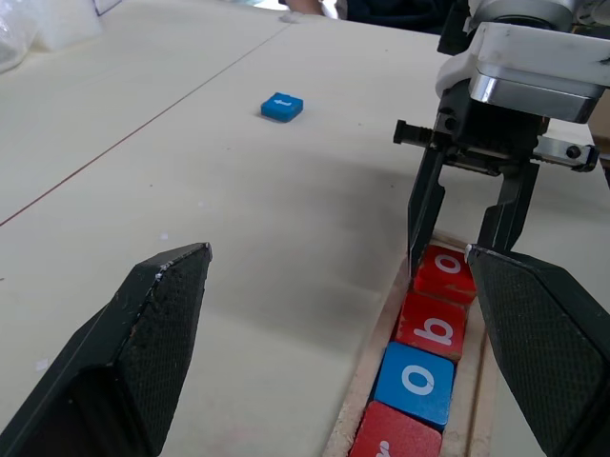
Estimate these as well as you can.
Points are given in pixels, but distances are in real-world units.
(1) Between the point at (x=160, y=312) and the point at (x=108, y=138), what's the distance?
Solution: 0.29 m
(2) Between the point at (x=454, y=137) and the point at (x=600, y=439), what's the distance?
Solution: 0.14 m
(3) Between the point at (x=135, y=359) and the point at (x=578, y=148), what's the distance?
Solution: 0.20 m
(4) I want to know how far the point at (x=135, y=359) is from the camera.
Solution: 0.06 m
(5) the point at (x=578, y=148) further from lens than the point at (x=600, y=439)
Solution: Yes
(6) Say the depth of the point at (x=111, y=421).
Solution: 0.06 m
